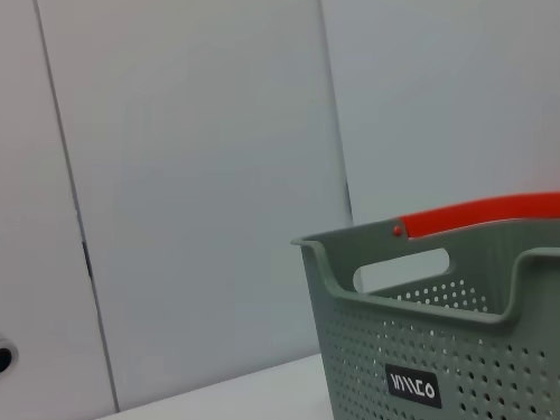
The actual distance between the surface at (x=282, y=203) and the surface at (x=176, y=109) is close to 19.0cm.
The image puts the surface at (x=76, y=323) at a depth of 86.3cm.
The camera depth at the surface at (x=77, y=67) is 86.0cm.
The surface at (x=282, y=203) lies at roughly 94.3cm from the camera.
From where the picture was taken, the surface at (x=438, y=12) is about 75.1cm away.
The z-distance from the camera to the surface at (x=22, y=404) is 84.1cm.
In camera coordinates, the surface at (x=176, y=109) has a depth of 89.6cm.
